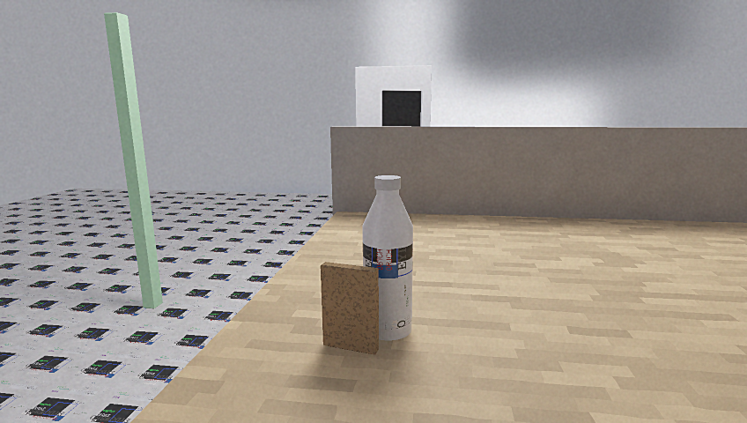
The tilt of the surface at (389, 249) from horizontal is 89 deg.
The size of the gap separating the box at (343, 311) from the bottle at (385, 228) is 22 mm.
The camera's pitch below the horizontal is 13 deg.
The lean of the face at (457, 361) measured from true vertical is 90 deg.
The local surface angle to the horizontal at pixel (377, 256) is 90 deg.
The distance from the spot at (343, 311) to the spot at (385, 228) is 105 mm.
